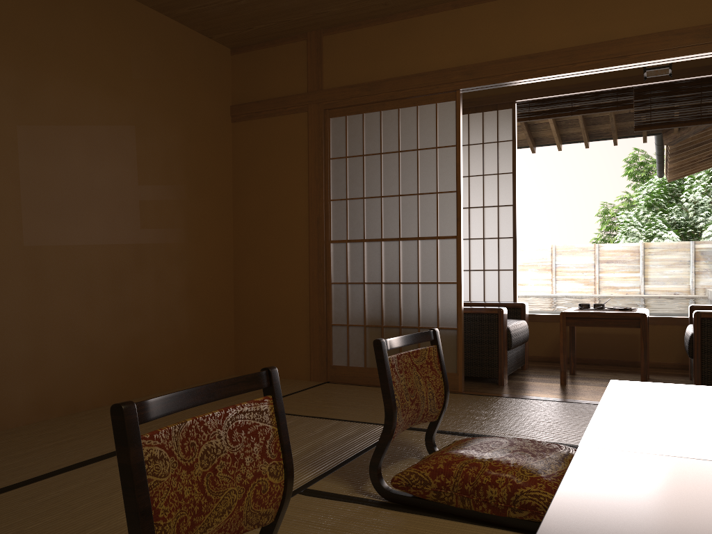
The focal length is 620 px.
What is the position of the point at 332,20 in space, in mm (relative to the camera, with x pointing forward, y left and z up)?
(4207, 164, 1766)

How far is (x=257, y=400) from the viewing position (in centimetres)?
141

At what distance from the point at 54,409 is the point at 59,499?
1.38m

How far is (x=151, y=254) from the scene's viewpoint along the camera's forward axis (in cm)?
399

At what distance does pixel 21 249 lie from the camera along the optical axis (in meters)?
3.18

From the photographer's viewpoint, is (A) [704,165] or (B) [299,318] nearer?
(B) [299,318]

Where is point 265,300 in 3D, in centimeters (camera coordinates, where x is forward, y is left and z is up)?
(461, 67, -15)

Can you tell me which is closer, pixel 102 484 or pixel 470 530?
pixel 470 530

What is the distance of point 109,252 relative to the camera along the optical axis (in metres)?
3.68

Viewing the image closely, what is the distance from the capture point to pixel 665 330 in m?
4.92

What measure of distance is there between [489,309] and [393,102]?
1547 millimetres

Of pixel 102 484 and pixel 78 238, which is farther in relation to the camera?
pixel 78 238

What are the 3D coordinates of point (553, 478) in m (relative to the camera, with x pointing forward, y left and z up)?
(1.86, -0.60, -0.60)

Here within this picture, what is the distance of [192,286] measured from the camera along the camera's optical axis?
4.33 metres

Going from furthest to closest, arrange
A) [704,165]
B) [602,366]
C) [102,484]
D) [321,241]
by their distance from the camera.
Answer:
1. [704,165]
2. [602,366]
3. [321,241]
4. [102,484]

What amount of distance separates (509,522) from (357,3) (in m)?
3.30

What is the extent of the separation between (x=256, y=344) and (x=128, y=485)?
142 inches

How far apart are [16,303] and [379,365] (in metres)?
2.12

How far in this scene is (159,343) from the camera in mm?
4045

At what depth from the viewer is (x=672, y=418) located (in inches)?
67.4

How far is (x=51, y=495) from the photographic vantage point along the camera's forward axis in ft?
7.09

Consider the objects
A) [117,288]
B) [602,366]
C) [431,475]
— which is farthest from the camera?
[602,366]

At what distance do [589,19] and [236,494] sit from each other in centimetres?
340
